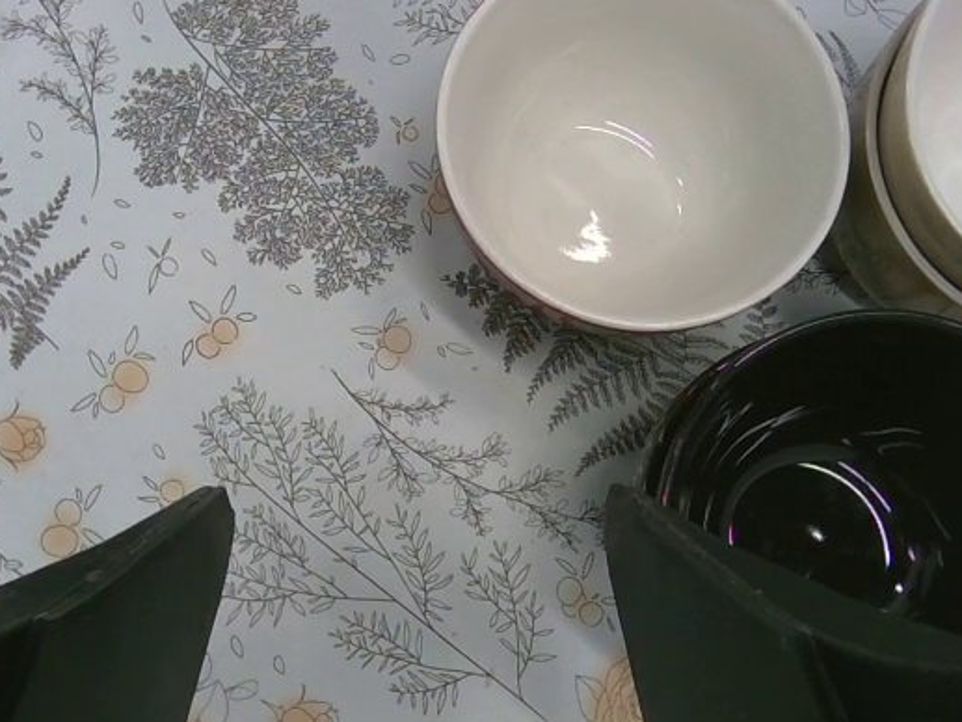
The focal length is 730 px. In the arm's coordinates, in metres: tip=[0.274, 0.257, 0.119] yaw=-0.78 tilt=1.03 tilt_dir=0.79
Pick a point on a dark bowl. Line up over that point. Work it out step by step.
Dark bowl: pixel (845, 447)
Where the gripper would land: (418, 513)
Offset right in the image ≈ 0.127 m
Offset up in the image ≈ 0.018 m
Image right, in the arm's axes = (cos(yaw), sin(yaw)) = (cos(-0.78), sin(-0.78)) = (0.711, -0.703)
Image up, in the arm's axes = (-sin(yaw), cos(yaw)) = (0.703, 0.711)
Move = offset right · image right + offset up · image up = 0.127 · (0.711, -0.703) + 0.018 · (0.703, 0.711) = (0.103, -0.076) m
Target = tip + move = (0.274, 0.257) + (0.103, -0.076) = (0.377, 0.181) m
Length of the move = √(0.103² + (-0.076)²) = 0.128 m
Lined up already (within 0.02 m)? 0.128 ≥ 0.02, so no
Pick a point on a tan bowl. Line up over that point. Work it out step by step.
Tan bowl: pixel (882, 257)
Where the gripper would land: (418, 513)
Offset right in the image ≈ 0.138 m
Offset up in the image ≈ 0.074 m
Image right, in the arm's axes = (cos(yaw), sin(yaw)) = (cos(-0.78), sin(-0.78)) = (0.711, -0.703)
Image up, in the arm's axes = (-sin(yaw), cos(yaw)) = (0.703, 0.711)
Move = offset right · image right + offset up · image up = 0.138 · (0.711, -0.703) + 0.074 · (0.703, 0.711) = (0.150, -0.044) m
Target = tip + move = (0.274, 0.257) + (0.150, -0.044) = (0.424, 0.213) m
Length of the move = √(0.150² + (-0.044)²) = 0.156 m
Lined up already (within 0.02 m)? 0.156 ≥ 0.02, so no
